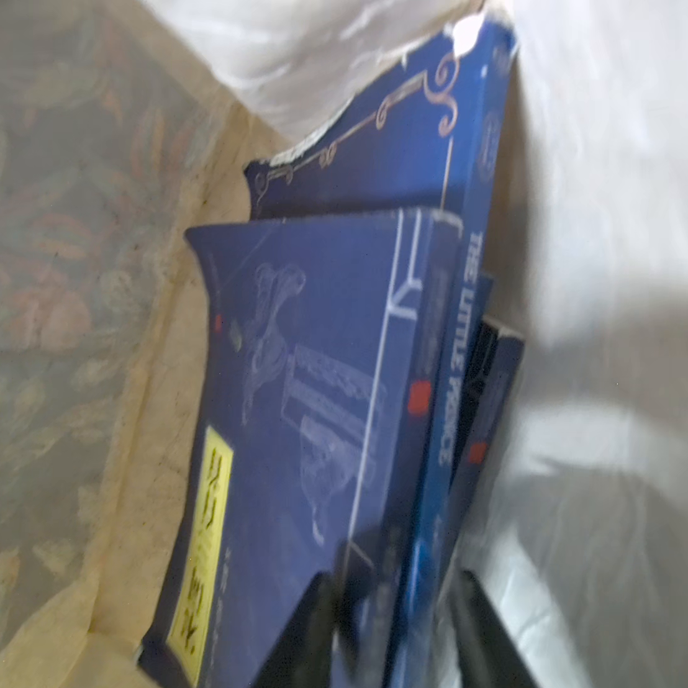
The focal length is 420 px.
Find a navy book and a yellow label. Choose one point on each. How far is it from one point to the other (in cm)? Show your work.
Navy book: at (325, 290), depth ≈ 11.2 cm
Yellow label: at (193, 609), depth ≈ 16.7 cm
Difference in the image plane ≈ 12.6 cm
Depth difference = 16.7 - 11.2 = 5.5 cm
Straight-line distance = √(difference in the image plane² + depth difference²) = √(12.6² + 5.5²) = 13.7 cm
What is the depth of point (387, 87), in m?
0.116
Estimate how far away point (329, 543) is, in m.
0.101
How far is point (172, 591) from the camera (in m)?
0.191
